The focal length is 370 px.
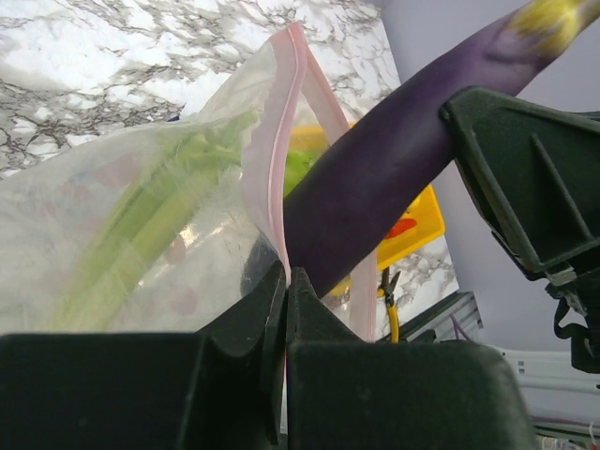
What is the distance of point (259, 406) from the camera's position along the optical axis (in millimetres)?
64

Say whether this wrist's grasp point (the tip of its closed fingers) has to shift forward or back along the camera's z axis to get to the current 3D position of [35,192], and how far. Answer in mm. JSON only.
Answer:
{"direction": "forward", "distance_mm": 199}

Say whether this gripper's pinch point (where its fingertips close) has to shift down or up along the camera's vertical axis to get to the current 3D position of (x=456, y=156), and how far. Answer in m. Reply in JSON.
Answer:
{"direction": "up", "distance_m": 0.050}

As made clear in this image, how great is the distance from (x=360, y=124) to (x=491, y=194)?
0.202 feet

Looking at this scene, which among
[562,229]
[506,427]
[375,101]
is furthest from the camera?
[375,101]

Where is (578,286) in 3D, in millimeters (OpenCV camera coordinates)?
(125, 26, 165)

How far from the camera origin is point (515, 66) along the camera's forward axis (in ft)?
0.46

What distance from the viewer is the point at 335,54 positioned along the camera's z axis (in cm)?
73.9

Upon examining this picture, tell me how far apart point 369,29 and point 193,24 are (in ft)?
1.59

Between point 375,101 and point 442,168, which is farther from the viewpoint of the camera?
point 375,101

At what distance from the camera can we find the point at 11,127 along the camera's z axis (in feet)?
1.17

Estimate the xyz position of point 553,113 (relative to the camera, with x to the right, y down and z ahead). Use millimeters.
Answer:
(94, -43, 135)

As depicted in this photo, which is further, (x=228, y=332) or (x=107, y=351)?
(x=228, y=332)

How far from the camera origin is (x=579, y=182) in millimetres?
144

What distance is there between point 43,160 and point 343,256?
0.36 meters

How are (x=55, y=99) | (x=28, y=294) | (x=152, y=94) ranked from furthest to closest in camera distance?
(x=152, y=94)
(x=55, y=99)
(x=28, y=294)

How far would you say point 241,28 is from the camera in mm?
585

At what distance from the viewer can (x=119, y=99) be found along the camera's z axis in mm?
432

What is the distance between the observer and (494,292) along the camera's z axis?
85.5 cm

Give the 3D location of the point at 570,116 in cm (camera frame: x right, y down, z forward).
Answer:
(10.0, -4.2, 13.6)

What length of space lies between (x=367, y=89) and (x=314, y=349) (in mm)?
833

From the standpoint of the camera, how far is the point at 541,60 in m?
0.14

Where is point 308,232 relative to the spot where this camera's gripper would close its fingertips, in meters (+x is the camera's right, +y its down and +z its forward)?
(0.009, -0.018, 0.007)

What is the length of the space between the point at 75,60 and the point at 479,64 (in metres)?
0.44

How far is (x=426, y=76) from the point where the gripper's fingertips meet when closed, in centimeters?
9.9

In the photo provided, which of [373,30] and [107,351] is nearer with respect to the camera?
[107,351]

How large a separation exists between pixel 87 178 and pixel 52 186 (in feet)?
0.10
